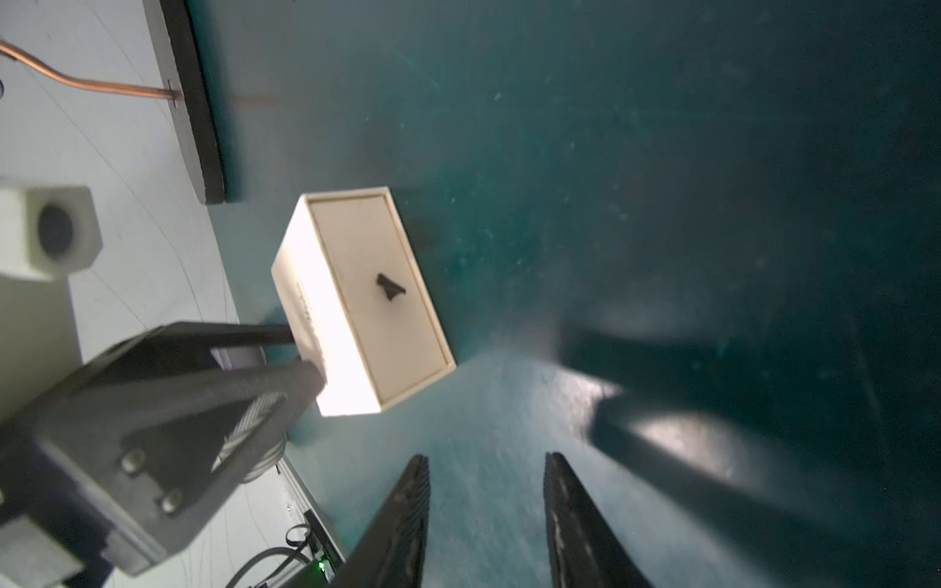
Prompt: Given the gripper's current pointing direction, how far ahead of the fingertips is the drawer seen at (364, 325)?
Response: 4.7 centimeters

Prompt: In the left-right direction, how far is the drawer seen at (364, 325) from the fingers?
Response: left 4.4 centimeters

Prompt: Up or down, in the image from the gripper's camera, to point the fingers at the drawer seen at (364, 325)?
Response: up

